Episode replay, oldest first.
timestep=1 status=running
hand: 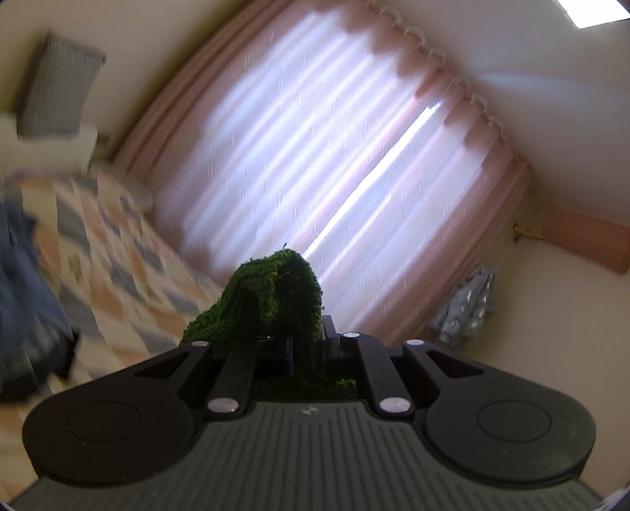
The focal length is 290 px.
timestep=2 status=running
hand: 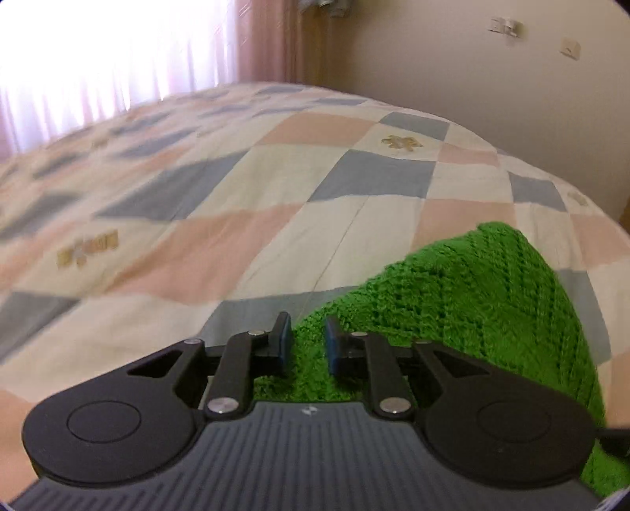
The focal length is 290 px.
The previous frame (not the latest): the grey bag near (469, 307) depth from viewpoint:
1.85 meters
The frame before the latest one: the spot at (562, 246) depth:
1.77 meters
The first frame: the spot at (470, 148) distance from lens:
1.92 meters
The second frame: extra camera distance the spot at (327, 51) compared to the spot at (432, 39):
0.47 meters
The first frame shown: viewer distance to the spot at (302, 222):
1.92 meters
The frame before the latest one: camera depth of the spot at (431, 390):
0.07 meters
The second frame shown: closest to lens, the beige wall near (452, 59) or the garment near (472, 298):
the garment
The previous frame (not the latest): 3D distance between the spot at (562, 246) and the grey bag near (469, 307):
1.05 meters
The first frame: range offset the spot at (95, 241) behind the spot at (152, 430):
0.68 meters
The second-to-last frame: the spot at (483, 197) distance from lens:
1.99 meters
